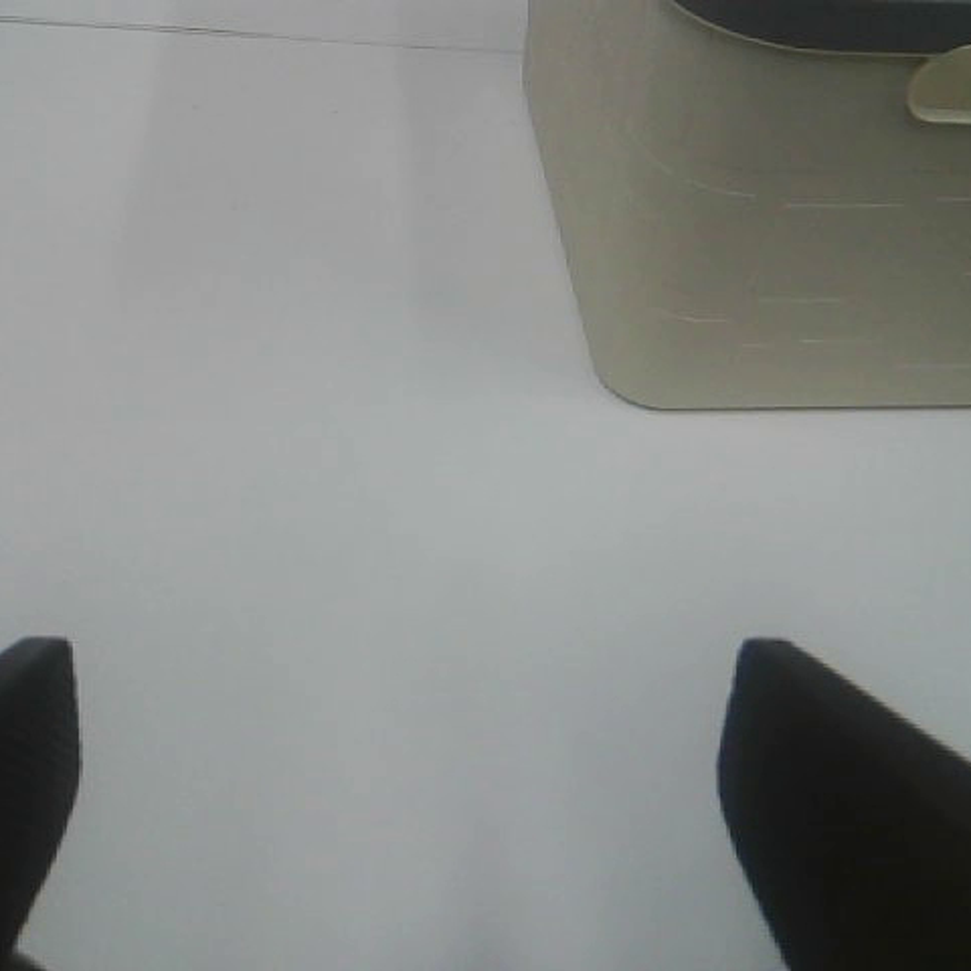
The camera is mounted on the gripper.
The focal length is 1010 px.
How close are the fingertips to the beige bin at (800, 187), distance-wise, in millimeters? Close to 327 mm.
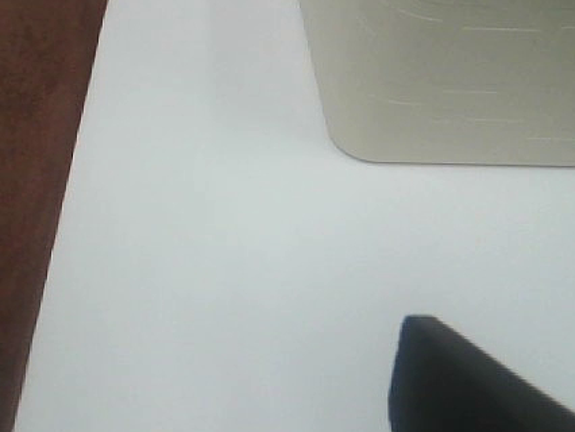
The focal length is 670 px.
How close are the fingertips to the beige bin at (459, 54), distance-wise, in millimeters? Close to 342 mm.
